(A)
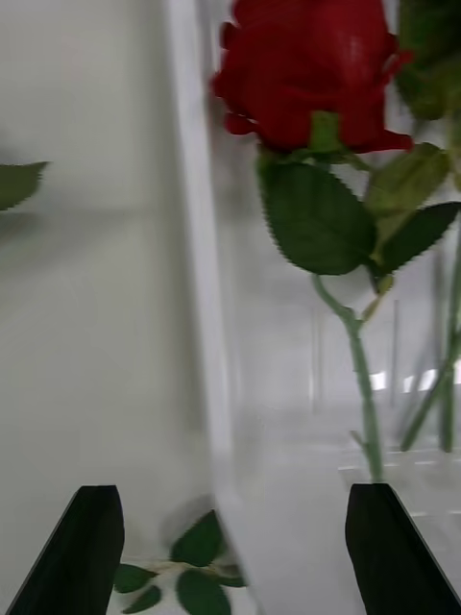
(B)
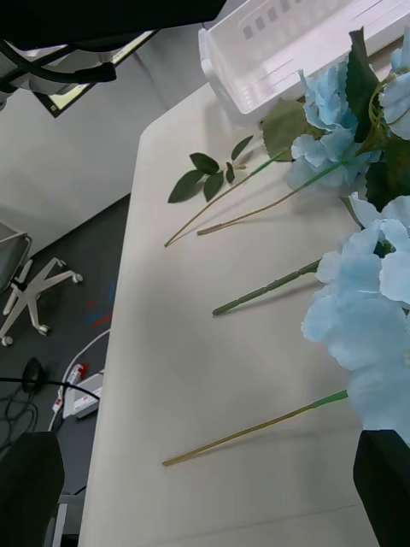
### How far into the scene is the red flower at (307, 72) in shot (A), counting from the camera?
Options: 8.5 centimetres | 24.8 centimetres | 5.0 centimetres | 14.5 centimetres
14.5 centimetres

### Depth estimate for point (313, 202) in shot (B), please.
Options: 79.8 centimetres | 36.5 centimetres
36.5 centimetres

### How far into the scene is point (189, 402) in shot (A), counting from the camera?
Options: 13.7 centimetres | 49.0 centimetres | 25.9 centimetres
25.9 centimetres

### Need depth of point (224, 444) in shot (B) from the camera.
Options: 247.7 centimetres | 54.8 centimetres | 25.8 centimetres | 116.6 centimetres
25.8 centimetres

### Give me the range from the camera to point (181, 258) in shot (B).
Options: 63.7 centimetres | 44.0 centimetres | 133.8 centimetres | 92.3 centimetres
44.0 centimetres

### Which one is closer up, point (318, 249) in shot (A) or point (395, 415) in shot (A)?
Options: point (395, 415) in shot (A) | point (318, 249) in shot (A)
point (318, 249) in shot (A)

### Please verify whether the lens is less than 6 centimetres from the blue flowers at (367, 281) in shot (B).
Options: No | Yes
No

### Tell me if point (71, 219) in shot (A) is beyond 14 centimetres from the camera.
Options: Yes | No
Yes

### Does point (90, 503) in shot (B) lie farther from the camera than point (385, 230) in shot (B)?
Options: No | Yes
Yes

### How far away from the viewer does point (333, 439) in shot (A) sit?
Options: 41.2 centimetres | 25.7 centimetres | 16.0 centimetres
25.7 centimetres

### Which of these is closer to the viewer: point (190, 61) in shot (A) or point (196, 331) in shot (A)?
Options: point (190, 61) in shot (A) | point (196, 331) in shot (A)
point (190, 61) in shot (A)

